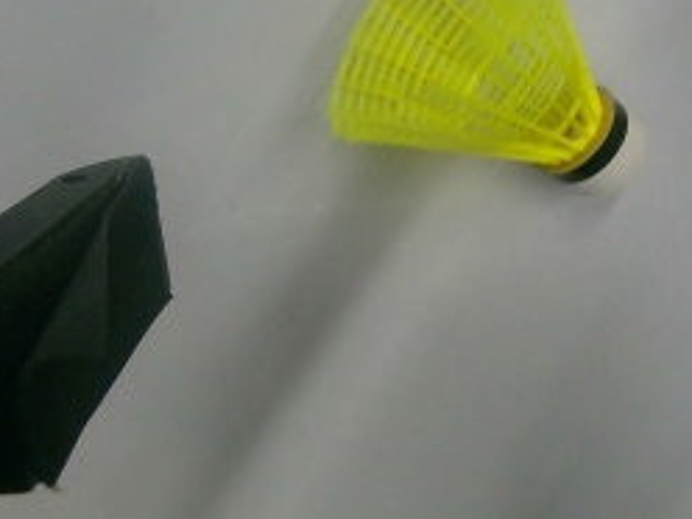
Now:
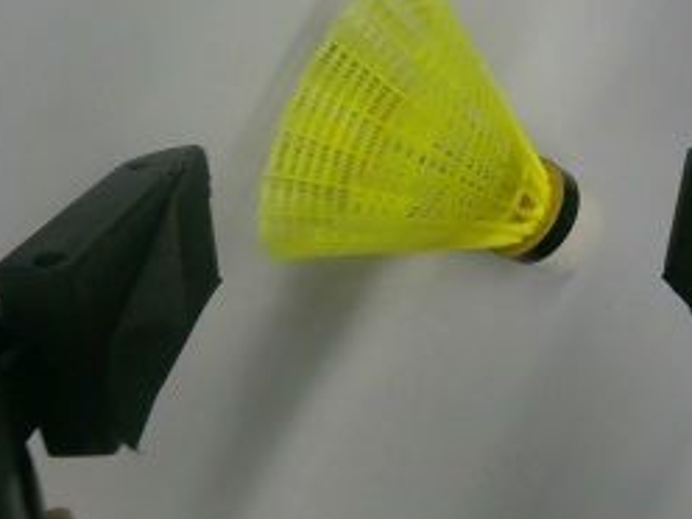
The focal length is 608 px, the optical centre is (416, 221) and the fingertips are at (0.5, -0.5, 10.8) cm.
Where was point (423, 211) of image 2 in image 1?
[477, 128]
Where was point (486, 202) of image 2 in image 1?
[536, 126]
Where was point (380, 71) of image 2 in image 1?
out of view
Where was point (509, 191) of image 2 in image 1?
[559, 116]
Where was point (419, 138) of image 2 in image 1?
[479, 61]
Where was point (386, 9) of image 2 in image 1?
out of view
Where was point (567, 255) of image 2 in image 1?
[611, 177]
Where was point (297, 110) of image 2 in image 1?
[367, 27]
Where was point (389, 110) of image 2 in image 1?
[452, 33]
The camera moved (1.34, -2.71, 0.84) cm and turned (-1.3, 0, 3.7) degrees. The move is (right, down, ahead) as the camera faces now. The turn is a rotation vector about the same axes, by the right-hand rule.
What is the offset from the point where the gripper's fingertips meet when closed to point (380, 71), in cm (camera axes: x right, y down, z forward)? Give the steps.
Match in image 1: out of view, so can't triangulate
Depth by eye ≈ 14.8 cm
Right of the camera = (x - centre x) × depth / focal length = (380 - 416) × 14.8 / 608 = -0.9 cm
Down from the camera = (y - centre y) × depth / focal length = (71 - 221) × 14.8 / 608 = -3.7 cm
From the fingertips = (right, down, depth) - fingertips = (-0.9, -3.7, 14.8) - (0.5, -0.5, 10.8) = (-1.4, -3.2, 4.0) cm
Between the fingers? no
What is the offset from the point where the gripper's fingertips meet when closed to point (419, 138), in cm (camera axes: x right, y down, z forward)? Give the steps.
Match in image 1: (479, 61)
Lens distortion: small
With the camera's turn undone = (479, 61) rotated by (1.3, 0, -3.7) degrees = (468, 42)
Parallax in y = 42 - 138 = -96 px
Pixels from centre = 42 - 221 = -179 px
Depth = (focal length × move down - pixels from centre × move ahead) / parallax = (608 × (-2.71) - (-179) × 0.84) / (-96) = (-1647.68 - (-150.36)) / (-96) = -1497.32 / (-96) = 15.6 cm
Right of the camera = (x - centre x) × depth / focal length = (419 - 416) × 15.6 / 608 = 0.1 cm
Down from the camera = (y - centre y) × depth / focal length = (138 - 221) × 15.6 / 608 = -2.1 cm
From the fingertips = (right, down, depth) - fingertips = (0.1, -2.1, 15.6) - (0.5, -0.5, 10.8) = (-0.4, -1.6, 4.8) cm
Between the fingers? no
